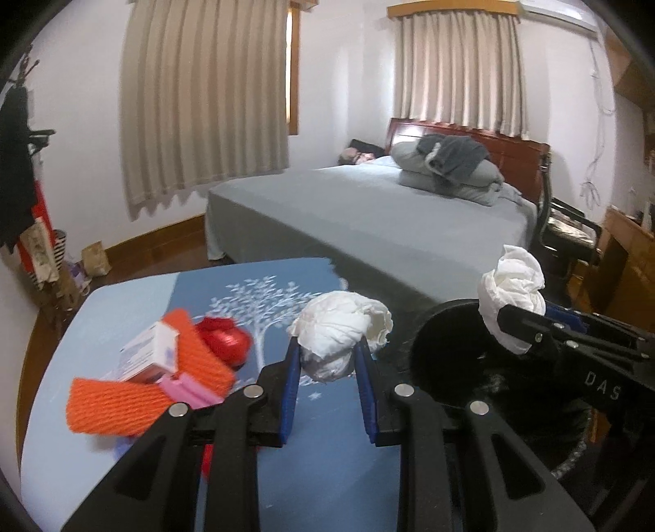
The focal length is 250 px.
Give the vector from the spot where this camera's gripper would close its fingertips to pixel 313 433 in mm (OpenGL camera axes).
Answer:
(-14, -123, -91)

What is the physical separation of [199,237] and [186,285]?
1.763 metres

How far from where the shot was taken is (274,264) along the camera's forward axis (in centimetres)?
50.6

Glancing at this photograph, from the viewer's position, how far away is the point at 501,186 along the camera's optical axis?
1.429 meters

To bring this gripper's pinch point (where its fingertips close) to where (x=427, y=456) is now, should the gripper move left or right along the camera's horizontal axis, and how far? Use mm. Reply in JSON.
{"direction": "right", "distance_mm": 26}

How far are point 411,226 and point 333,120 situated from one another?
233.0cm

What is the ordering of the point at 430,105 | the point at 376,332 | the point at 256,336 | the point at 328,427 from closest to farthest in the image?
the point at 376,332 → the point at 328,427 → the point at 256,336 → the point at 430,105

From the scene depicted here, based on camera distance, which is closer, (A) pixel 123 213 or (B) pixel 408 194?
(B) pixel 408 194

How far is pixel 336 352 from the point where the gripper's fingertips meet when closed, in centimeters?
2.0

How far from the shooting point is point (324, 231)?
32.58 inches

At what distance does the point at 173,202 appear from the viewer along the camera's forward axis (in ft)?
5.687

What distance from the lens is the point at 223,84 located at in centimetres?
145.7

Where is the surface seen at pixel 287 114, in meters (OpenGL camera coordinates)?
(-0.402, 1.628, -2.070)

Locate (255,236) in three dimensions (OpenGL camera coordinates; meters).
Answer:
(-0.343, 0.203, -1.147)

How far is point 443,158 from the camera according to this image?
3.867 feet

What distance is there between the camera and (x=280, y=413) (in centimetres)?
7.2

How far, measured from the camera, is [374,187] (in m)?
1.398

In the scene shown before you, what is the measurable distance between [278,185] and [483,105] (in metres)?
1.996

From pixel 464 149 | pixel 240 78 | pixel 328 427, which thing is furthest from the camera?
pixel 240 78

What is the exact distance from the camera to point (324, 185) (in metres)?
1.366

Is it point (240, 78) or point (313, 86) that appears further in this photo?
point (313, 86)

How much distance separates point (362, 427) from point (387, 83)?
3.185m

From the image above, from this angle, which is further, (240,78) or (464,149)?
(240,78)

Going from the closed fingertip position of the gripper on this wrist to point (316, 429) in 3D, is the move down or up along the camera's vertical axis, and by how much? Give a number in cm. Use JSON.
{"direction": "down", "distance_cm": 12.1}

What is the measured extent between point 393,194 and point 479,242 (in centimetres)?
64.9

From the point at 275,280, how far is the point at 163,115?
1.876m

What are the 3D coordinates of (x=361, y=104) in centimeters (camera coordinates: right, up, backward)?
(42.3, 218.1, -257.3)
